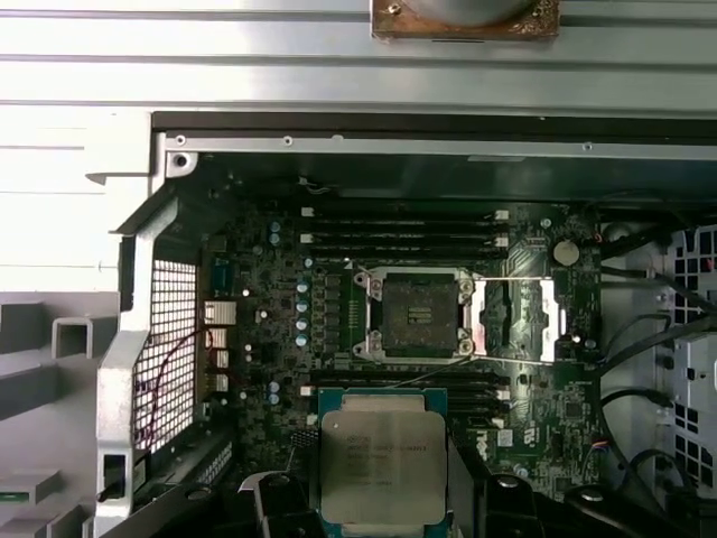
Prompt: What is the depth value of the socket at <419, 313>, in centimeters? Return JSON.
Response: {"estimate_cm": 34.7}

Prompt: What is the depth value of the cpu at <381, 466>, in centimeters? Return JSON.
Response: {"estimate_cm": 15.1}

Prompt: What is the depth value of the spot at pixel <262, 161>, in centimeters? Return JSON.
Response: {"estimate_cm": 23.6}

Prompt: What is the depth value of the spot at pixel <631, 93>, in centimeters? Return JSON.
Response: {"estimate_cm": 37.3}

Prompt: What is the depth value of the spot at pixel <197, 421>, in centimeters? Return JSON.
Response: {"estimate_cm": 31.7}

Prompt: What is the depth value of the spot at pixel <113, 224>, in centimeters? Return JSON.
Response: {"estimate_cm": 20.8}

